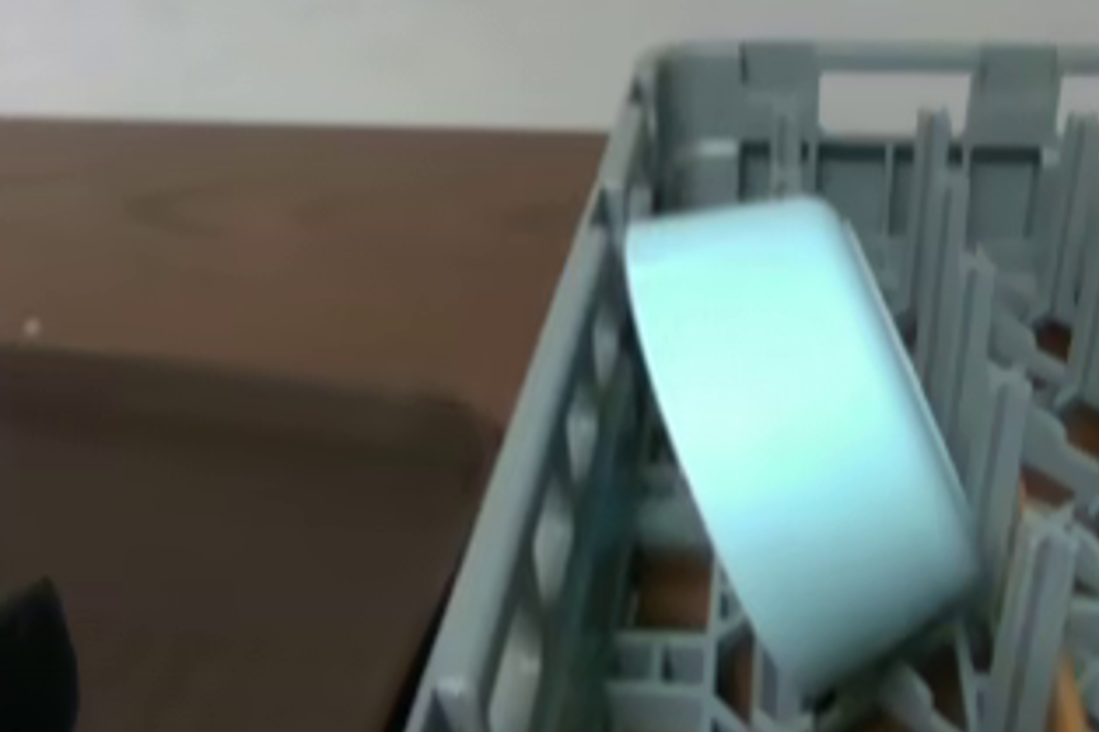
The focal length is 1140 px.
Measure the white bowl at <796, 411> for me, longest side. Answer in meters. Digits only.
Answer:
0.103
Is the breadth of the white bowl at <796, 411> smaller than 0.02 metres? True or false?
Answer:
false
